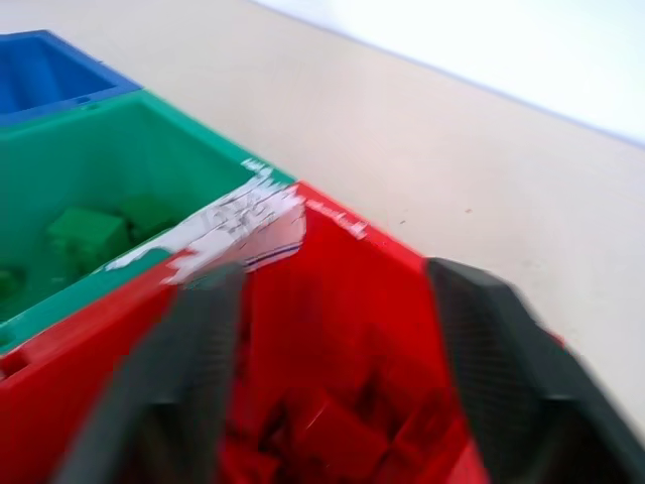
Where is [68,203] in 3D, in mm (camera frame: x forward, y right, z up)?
(213, -134, 20)

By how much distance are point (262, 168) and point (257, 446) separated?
11.5 cm

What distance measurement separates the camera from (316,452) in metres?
0.146

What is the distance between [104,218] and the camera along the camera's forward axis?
0.219 meters

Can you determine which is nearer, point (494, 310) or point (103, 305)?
point (494, 310)

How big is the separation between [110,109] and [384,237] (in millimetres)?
162

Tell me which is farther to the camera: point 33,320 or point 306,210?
point 306,210

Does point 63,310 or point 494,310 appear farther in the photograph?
point 63,310

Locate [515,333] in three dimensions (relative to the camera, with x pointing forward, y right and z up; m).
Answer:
(0.066, 0.033, -0.015)

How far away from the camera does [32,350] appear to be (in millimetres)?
108

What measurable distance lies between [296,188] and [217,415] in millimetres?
110

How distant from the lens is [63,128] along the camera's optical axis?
0.197m

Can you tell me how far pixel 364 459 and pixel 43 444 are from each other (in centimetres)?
10.5

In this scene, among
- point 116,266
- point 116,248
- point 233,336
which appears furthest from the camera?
point 116,248

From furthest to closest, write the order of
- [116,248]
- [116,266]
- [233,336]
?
1. [116,248]
2. [116,266]
3. [233,336]

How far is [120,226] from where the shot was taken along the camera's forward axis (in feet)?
0.708

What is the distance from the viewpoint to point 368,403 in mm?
164

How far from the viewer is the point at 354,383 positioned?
169 millimetres

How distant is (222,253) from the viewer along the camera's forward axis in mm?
142

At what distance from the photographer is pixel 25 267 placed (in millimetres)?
210

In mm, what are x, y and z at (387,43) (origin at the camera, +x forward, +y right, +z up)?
(556, 99, 276)

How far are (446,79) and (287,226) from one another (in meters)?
0.429

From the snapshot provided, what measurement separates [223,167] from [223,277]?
112 millimetres
